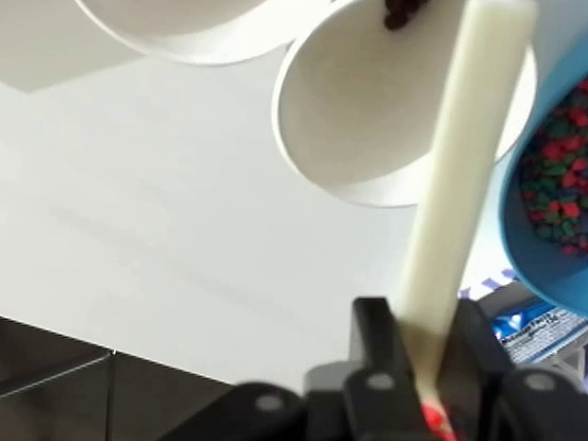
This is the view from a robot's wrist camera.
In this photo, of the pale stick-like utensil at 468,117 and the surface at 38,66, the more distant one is the surface at 38,66.
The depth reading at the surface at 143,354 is 50.7 cm.
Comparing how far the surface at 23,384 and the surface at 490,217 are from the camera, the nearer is the surface at 490,217.
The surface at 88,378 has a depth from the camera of 160.0 cm.
